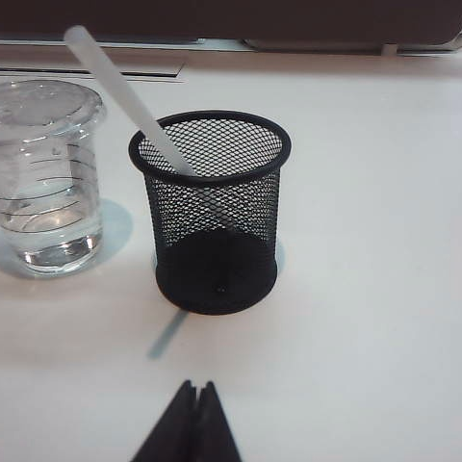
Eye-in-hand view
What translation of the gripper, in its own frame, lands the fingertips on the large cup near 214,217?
8 mm left, 34 mm down, 140 mm forward.
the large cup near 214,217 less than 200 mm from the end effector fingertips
Yes.
